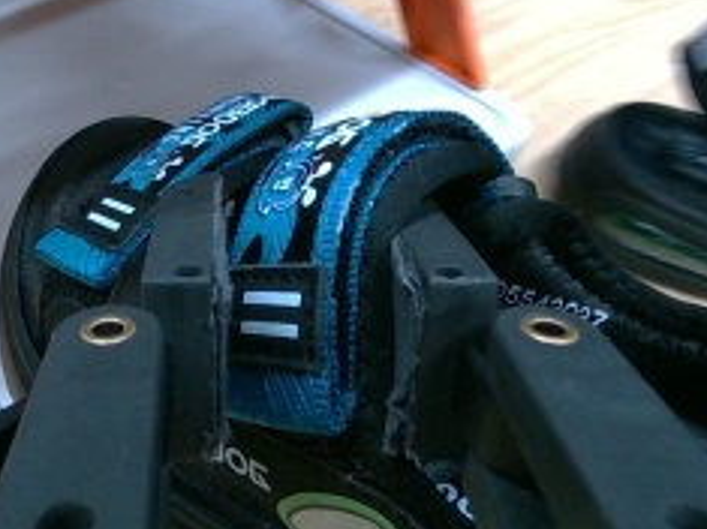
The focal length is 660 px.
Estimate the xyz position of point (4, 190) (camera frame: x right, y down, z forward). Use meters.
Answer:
(-0.124, -0.026, 0.215)

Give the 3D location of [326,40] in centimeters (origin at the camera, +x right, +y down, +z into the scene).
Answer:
(-1.3, -10.6, 30.9)

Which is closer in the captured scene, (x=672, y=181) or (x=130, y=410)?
(x=130, y=410)

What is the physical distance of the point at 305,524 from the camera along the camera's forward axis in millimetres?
103

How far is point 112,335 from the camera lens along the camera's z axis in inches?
2.93

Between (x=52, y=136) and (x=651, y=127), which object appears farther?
(x=651, y=127)

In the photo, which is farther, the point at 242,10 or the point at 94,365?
the point at 242,10

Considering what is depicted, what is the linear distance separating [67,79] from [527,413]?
25.3cm

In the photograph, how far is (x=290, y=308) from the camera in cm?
9.1

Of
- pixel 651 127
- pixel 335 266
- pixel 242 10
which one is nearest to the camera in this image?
pixel 335 266

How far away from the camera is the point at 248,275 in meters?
0.093

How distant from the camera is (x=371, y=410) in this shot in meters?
0.094

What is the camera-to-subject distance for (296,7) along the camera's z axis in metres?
0.324

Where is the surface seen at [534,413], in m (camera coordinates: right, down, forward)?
(0.017, 0.015, 0.069)

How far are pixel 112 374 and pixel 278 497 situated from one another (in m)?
0.045

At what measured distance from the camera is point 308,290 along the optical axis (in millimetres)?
91

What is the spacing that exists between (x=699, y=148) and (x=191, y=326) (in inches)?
9.17

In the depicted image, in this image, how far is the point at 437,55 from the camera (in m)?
0.300

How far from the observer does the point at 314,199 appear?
0.098 metres

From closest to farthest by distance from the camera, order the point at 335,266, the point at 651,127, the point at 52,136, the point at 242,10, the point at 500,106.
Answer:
1. the point at 335,266
2. the point at 52,136
3. the point at 651,127
4. the point at 500,106
5. the point at 242,10

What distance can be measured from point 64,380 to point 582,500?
1.95 inches

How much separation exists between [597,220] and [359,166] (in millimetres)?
175
